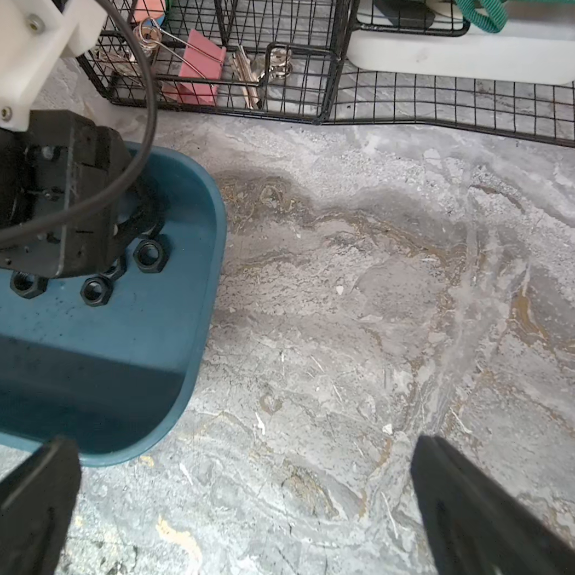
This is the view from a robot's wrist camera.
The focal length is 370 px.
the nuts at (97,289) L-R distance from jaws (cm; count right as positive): -11.3
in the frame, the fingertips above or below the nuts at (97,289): below
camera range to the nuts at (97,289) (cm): 26.8
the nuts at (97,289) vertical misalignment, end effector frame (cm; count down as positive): 5.8
